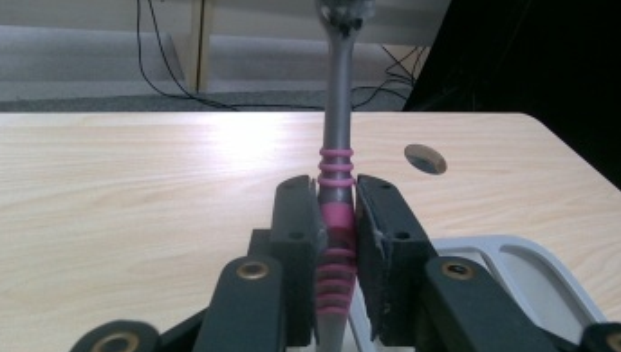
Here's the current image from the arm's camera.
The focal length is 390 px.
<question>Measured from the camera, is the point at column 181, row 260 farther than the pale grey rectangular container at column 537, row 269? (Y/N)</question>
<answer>Y</answer>
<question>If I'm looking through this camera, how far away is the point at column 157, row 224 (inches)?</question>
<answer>around 11.2in</answer>
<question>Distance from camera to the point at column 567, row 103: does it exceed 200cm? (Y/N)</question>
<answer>N</answer>
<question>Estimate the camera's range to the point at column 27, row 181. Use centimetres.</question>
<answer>around 28.3cm</answer>
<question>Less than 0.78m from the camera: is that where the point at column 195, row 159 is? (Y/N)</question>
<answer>Y</answer>
